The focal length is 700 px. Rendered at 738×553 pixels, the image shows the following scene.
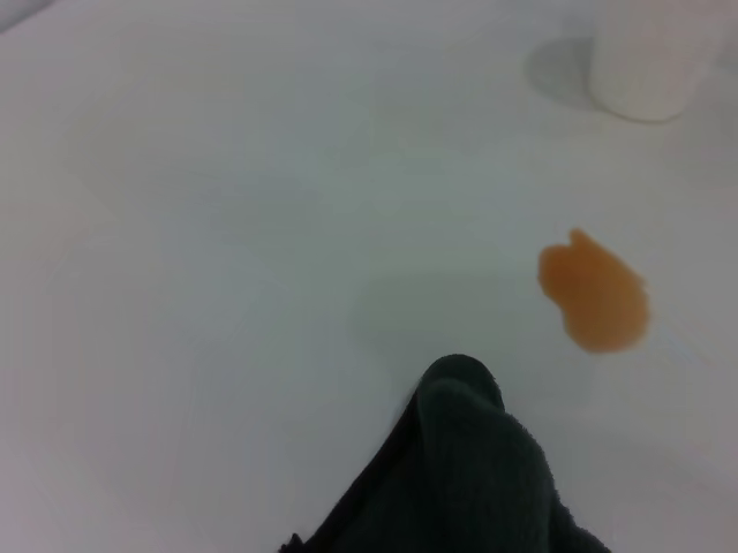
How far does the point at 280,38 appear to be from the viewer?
0.398 meters

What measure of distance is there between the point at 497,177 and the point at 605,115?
81 mm

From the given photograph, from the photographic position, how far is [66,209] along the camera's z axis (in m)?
0.304

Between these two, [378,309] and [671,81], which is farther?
[671,81]

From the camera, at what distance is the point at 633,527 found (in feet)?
0.742

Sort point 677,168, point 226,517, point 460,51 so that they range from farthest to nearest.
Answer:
1. point 460,51
2. point 677,168
3. point 226,517

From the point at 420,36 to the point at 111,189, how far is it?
0.654 ft

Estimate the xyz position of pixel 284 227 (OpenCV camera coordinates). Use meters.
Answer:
(-0.033, -0.023, 0.304)

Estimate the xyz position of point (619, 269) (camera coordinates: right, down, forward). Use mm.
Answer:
(109, -4, 298)

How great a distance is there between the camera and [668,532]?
0.739 ft

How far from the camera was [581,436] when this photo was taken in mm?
246

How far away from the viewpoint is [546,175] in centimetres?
33.4

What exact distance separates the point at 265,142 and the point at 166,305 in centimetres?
10.6

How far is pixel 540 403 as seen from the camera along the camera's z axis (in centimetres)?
25.4

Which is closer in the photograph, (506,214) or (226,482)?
(226,482)

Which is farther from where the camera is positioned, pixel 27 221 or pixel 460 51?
pixel 460 51

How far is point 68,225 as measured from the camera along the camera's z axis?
29.8cm

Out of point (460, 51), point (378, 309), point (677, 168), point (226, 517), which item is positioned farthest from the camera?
point (460, 51)

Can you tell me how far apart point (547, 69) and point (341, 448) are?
0.256 meters

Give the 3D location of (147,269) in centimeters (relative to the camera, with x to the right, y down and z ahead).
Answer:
(-8.7, -0.4, 28.5)

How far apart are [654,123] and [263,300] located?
0.226 m

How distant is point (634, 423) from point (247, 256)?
0.162 meters

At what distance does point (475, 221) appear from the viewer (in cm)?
31.2
